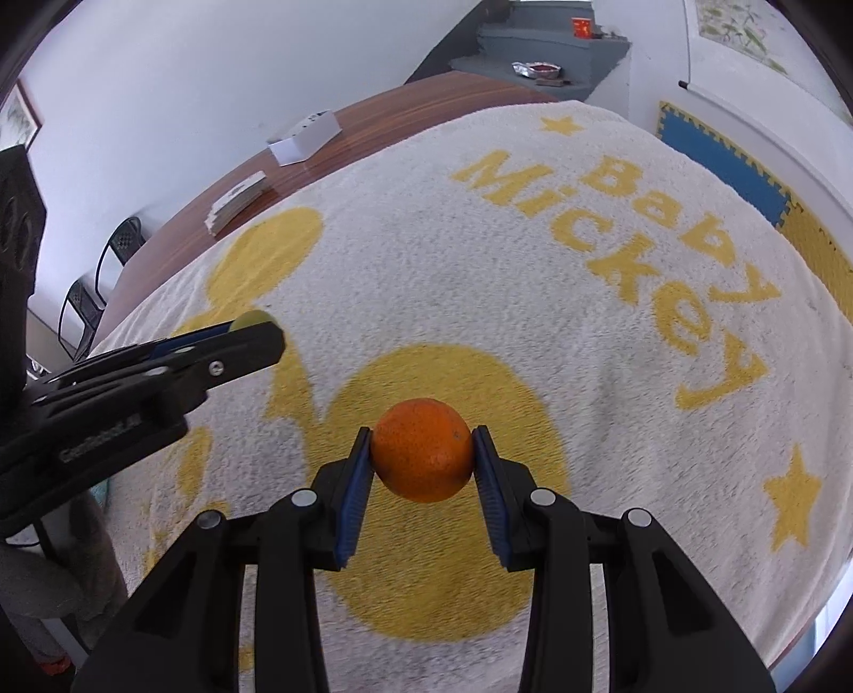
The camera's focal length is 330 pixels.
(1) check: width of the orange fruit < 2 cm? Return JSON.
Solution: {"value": false}
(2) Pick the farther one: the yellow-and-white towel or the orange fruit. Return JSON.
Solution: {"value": "yellow-and-white towel"}
